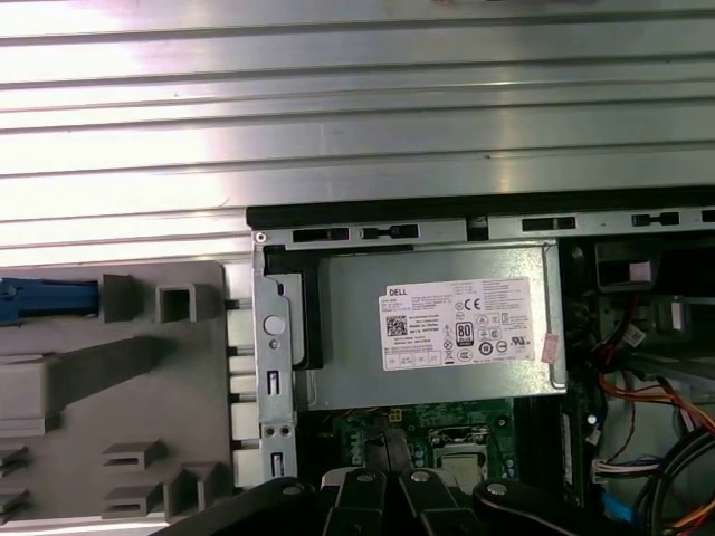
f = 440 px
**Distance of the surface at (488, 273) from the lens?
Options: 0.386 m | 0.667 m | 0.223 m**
0.223 m

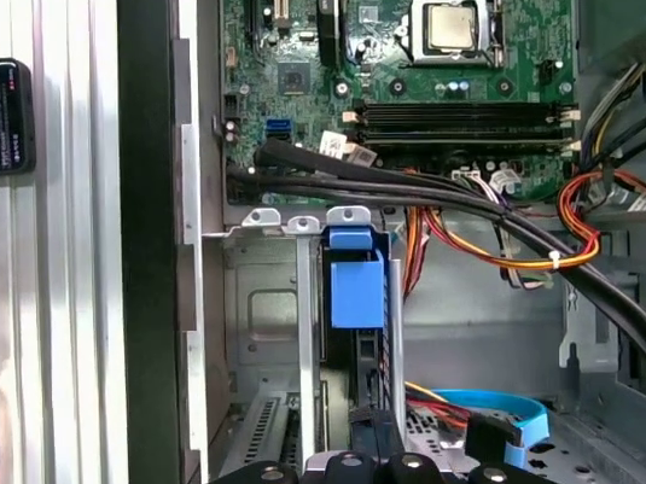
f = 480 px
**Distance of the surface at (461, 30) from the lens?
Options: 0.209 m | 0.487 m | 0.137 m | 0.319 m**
0.319 m

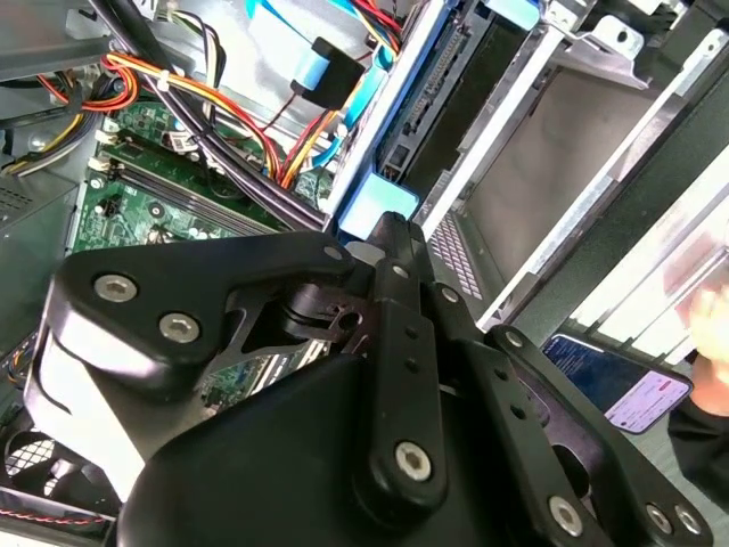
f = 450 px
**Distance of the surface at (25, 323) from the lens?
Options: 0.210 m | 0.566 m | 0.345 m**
0.345 m

